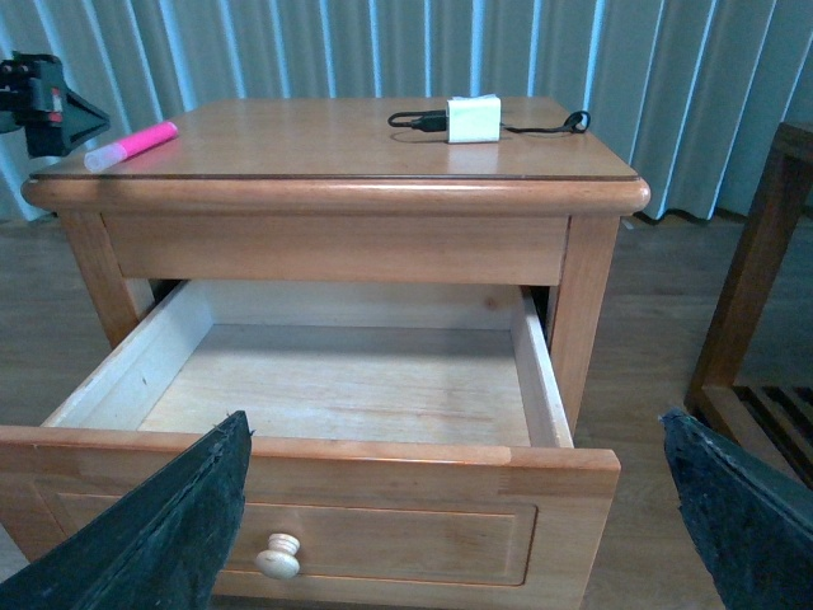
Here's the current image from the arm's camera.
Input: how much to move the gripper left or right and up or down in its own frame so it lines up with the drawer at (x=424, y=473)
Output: In the gripper's frame, pointing the fingers straight at the drawer at (x=424, y=473) calls for a shift of 0.1 cm right and 12.9 cm down.
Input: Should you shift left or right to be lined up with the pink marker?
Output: Left, that's it.
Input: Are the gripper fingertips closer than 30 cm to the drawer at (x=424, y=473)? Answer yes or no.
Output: Yes
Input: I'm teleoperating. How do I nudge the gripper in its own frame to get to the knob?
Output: The knob is 8.0 cm left, 19.1 cm down and 9.6 cm forward.
